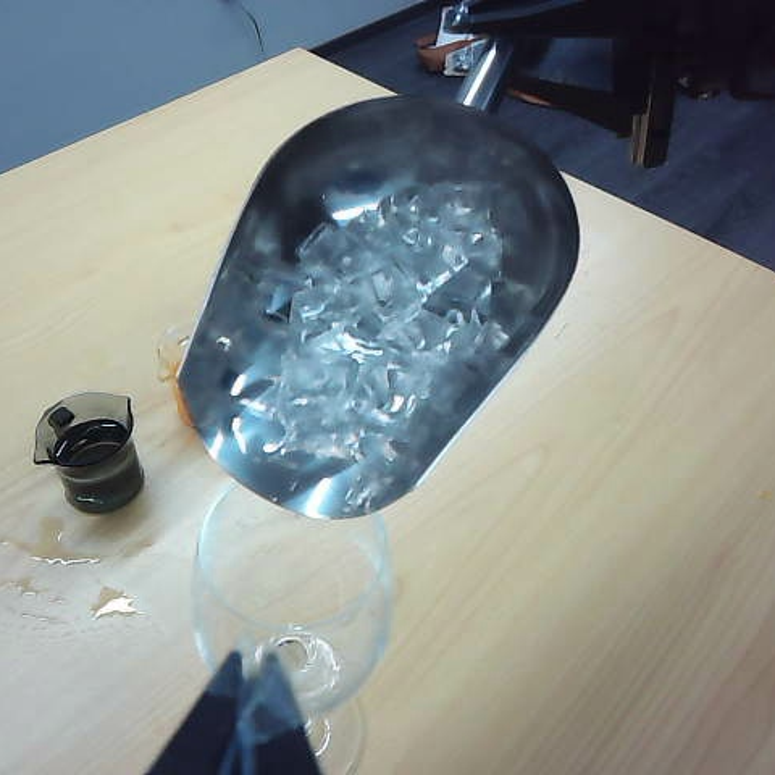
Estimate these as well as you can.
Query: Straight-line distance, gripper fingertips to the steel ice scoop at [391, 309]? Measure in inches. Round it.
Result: about 7 inches
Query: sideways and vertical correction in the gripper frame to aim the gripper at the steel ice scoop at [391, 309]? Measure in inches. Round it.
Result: right 1 inch and down 1 inch
